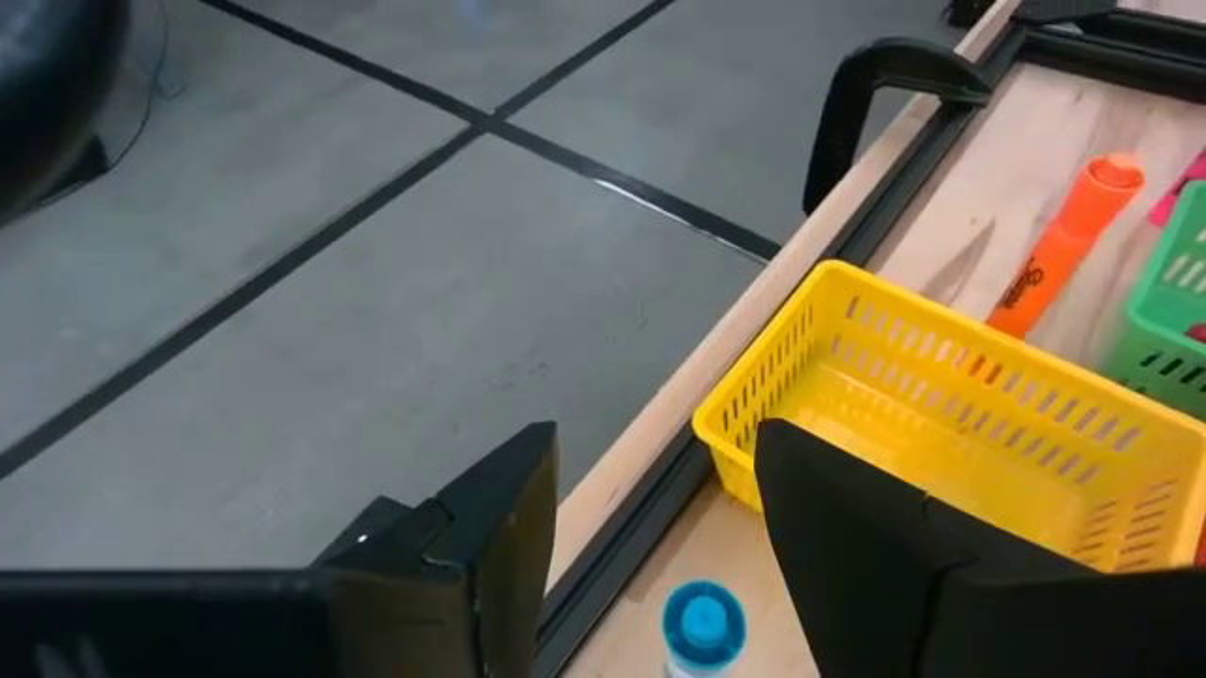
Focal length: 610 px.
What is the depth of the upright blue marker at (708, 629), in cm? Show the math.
Real size ≈ 1.9 cm
Edges: (662, 629), (747, 629)
Size in pixels = 747 - 662 = 85 px
Depth = focal length · real size / size in pixels = 610 · 1.9 / 85 = 13.6 cm
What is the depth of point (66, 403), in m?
1.420
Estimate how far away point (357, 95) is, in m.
2.162
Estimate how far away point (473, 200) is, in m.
1.752
